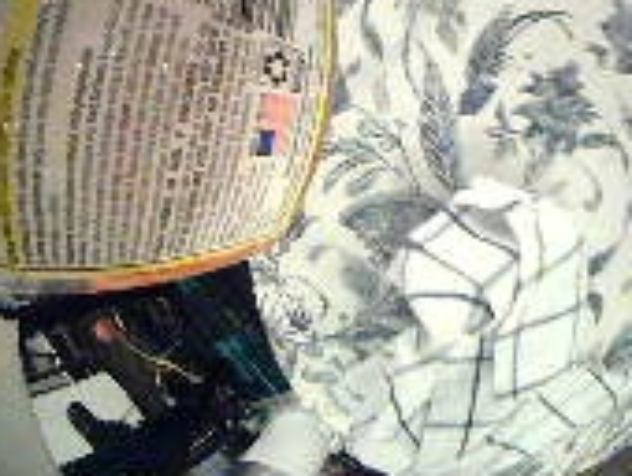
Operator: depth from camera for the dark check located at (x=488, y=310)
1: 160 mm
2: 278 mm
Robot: 1
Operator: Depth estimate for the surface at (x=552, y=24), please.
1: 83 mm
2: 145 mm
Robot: 2
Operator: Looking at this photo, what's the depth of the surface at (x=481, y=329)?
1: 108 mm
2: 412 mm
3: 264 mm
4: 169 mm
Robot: 4
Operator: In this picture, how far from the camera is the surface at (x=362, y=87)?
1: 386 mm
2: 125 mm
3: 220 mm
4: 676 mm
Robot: 3
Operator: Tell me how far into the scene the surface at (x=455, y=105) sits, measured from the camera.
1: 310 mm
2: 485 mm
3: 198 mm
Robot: 3
